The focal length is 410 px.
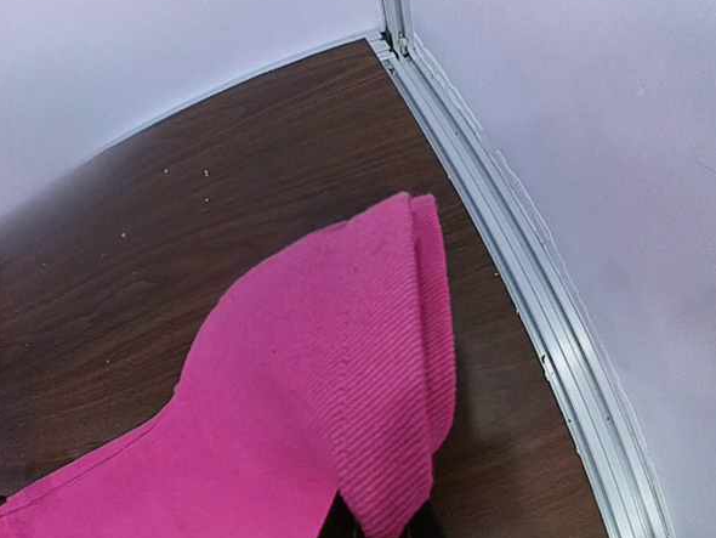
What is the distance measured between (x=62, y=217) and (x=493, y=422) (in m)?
0.530

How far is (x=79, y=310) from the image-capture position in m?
0.365

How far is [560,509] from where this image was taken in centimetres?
22.4

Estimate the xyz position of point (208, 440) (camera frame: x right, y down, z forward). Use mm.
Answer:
(-115, 130, 282)

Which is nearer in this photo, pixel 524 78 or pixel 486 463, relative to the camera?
pixel 486 463

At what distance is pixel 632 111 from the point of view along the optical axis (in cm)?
17.6

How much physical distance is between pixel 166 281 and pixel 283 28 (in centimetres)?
33.0

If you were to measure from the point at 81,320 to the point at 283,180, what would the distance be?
25.6 centimetres

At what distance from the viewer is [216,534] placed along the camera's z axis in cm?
25.0

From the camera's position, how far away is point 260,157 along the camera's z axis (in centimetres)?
39.7

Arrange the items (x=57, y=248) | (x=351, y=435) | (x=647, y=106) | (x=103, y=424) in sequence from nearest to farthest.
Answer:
(x=351, y=435) < (x=647, y=106) < (x=103, y=424) < (x=57, y=248)

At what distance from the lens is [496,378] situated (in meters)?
0.271

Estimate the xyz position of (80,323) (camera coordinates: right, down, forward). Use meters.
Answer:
(-0.287, 0.056, 0.358)

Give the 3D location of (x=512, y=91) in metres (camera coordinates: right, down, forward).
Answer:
(0.127, -0.147, 0.303)

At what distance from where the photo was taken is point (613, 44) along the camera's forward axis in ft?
0.547

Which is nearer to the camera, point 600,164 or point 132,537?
point 600,164

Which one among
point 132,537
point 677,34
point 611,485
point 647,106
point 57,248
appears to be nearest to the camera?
point 677,34

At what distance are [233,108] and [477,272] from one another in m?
0.331

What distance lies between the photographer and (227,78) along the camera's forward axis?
0.473 metres

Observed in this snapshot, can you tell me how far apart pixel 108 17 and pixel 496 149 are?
452 millimetres

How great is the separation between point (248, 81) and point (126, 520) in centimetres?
48.2

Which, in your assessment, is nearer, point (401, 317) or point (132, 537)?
point (401, 317)

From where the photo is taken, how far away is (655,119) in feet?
0.526
